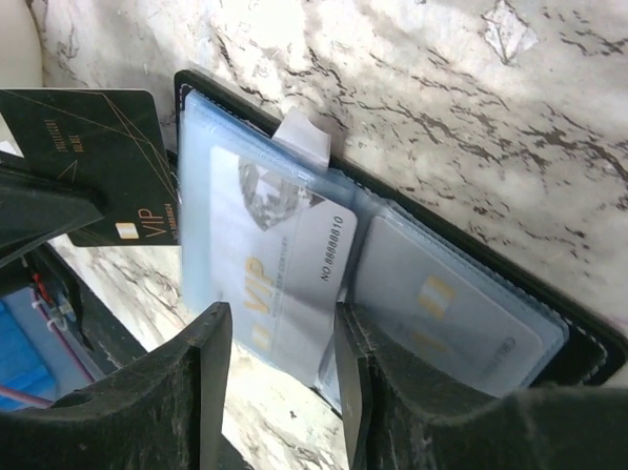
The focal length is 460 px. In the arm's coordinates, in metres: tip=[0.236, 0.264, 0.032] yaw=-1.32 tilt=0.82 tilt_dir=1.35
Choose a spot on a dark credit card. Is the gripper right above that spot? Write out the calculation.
Dark credit card: pixel (86, 134)
Going straight down, the gripper lands at: (301, 300)
Gap right in the image ≈ -0.085 m
Gap up in the image ≈ 0.046 m
Image right, in the arm's axes = (cos(yaw), sin(yaw)) = (cos(-1.32), sin(-1.32)) = (0.248, -0.969)
Image up, in the arm's axes = (-sin(yaw), cos(yaw)) = (0.969, 0.248)
Move = gap right × image right + gap up × image up = -0.085 × (0.248, -0.969) + 0.046 × (0.969, 0.248) = (0.023, 0.094) m
Target = tip + move = (0.236, 0.264) + (0.023, 0.094) = (0.259, 0.358) m
Distance to move = √(0.023² + 0.094²) = 0.097 m
Lined up (within 0.02 m)? 0.097 ≥ 0.02, so no
